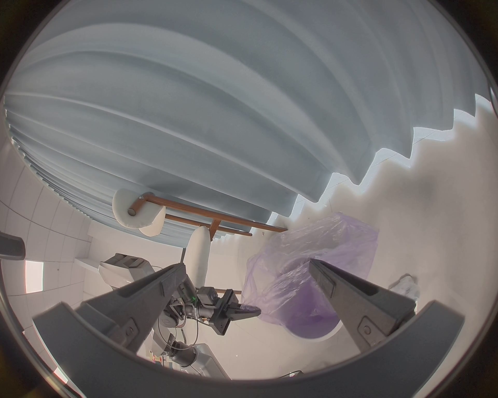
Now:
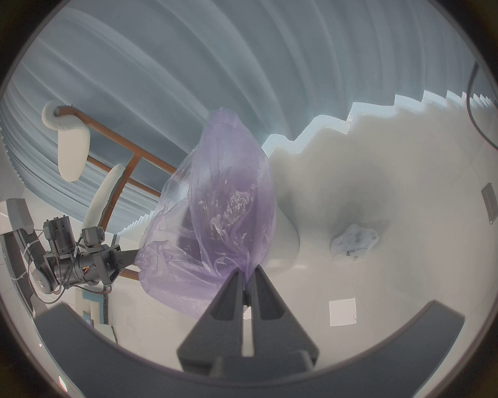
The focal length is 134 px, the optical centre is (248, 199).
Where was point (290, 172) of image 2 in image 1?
[357, 217]
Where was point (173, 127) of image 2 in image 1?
[242, 188]
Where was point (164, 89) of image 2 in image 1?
[225, 158]
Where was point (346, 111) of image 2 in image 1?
[409, 146]
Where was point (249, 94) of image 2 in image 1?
[310, 147]
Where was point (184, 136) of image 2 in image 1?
[253, 192]
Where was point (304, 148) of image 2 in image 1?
[369, 189]
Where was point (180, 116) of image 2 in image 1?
[246, 177]
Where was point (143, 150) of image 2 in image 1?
[221, 214]
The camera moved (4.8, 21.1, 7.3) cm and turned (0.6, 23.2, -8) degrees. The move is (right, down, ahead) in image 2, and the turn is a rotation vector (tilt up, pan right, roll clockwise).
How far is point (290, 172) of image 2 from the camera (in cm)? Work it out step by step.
In image 1: (357, 217)
Lens distortion: too large to triangulate
Estimated depth ≈ 46.4 cm
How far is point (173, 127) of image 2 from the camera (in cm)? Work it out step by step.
In image 1: (242, 188)
Lens distortion: too large to triangulate
Estimated depth ≈ 43.1 cm
